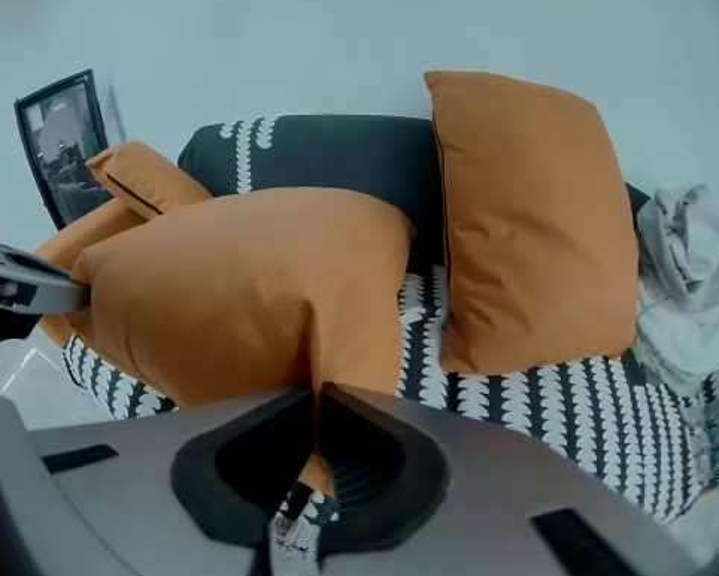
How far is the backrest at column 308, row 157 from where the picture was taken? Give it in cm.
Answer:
45.7 centimeters.
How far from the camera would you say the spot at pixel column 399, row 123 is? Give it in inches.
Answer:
16.5 inches.
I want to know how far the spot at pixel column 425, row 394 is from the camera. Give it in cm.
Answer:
29.4 centimeters.
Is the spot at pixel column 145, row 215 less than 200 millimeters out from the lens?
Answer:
No.
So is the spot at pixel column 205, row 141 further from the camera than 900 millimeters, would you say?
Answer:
No.
